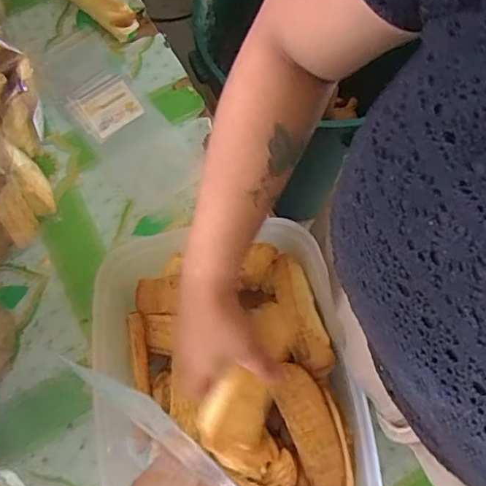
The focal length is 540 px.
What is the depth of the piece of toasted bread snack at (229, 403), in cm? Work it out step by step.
Edges: (234, 368), (234, 447)
Physical size ≈ 6.6 cm
Size in the image = 447 − 368 = 79 px
Depth = focal length × physical size ÷ size in the image = 540 × 6.6 ÷ 79 = 45.1 cm
